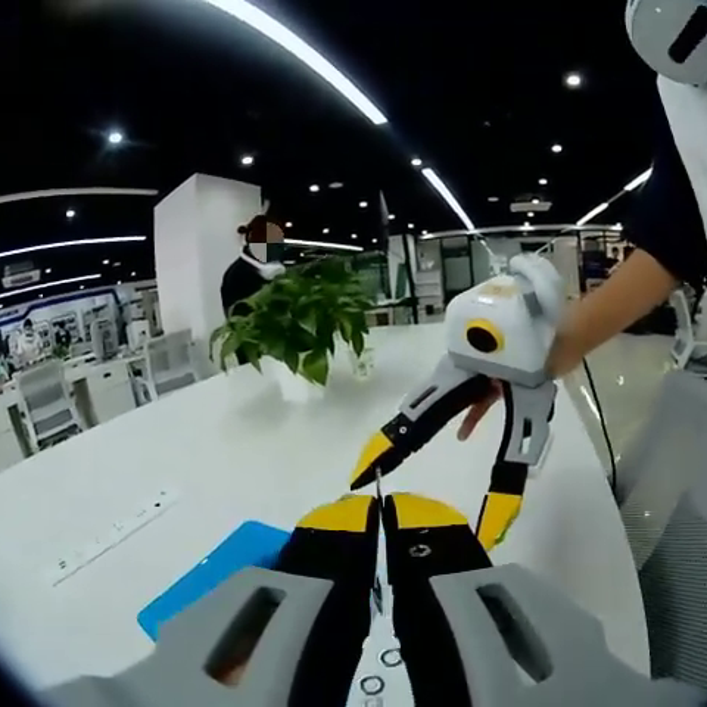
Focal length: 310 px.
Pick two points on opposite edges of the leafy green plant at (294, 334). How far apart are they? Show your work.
True size ≈ 31.2 cm
Endpoints: (253, 363), (363, 287)
Apparent size = √((363 − 253)² + (363 − 287)²) = 134 px
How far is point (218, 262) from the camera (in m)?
2.877
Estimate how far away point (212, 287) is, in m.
2.821
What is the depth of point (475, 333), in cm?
19.2
